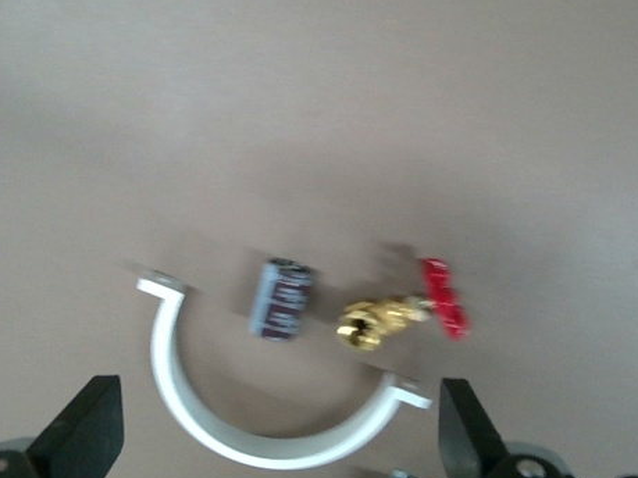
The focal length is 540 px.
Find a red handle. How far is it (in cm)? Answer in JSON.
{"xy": [445, 299], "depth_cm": 32.0}
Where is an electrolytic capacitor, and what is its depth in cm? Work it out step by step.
Location: (280, 298)
Edge pixels: (268, 340), (293, 261)
Apparent size = sqrt((293 - 268)^2 + (340 - 261)^2) = 83 px
Actual size: about 5.1 cm
Distance = focal length * actual size / apparent size = 540 * 5.1 / 83 = 33.2 cm
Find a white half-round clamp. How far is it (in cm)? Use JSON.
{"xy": [282, 450], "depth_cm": 36.2}
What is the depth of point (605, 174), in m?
0.350
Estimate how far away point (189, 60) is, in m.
0.343
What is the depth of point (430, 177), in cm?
35.1
